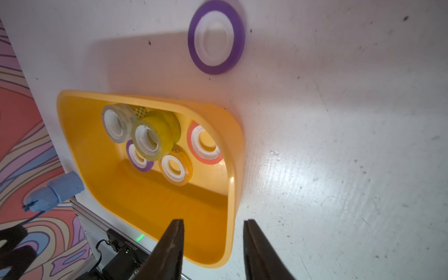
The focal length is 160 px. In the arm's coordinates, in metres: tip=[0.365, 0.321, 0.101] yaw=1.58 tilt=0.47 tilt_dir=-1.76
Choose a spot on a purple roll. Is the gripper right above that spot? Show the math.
Purple roll: at (216, 36)
Going straight down, the gripper lands at: (234, 200)
Gap right in the image: about -0.046 m
Gap up in the image: about 0.112 m
Image right, in the arm's axes = (cos(yaw), sin(yaw)) = (cos(1.58), sin(1.58)) = (-0.009, 1.000)
Image up, in the arm's axes = (-sin(yaw), cos(yaw)) = (-1.000, -0.009)
Move = gap right * image right + gap up * image up = -0.046 * (-0.009, 1.000) + 0.112 * (-1.000, -0.009) = (-0.112, -0.047) m
Goal = tip + move = (0.365, 0.321) + (-0.112, -0.047) = (0.253, 0.274) m
Length of the move = sqrt((-0.112)^2 + (-0.047)^2) = 0.121 m
Lined up (within 0.02 m)? 0.121 >= 0.02, so no
